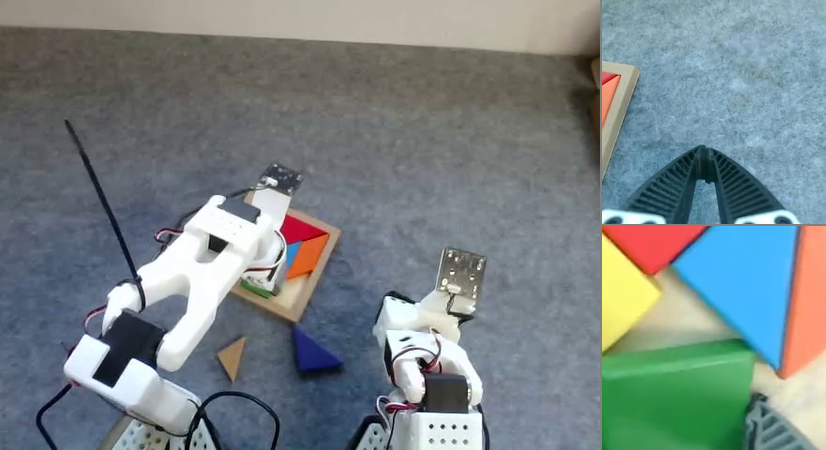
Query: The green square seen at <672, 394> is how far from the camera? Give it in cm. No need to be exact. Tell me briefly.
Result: Around 11cm.
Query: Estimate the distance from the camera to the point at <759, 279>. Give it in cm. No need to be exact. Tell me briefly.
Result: About 10cm from the camera.
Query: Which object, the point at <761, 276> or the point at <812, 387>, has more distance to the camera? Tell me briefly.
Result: That would be the point at <812, 387>.
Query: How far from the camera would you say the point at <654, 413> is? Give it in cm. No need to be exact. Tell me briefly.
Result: 11cm or so.
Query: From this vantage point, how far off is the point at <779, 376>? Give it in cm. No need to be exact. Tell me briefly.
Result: Depth: 11cm.
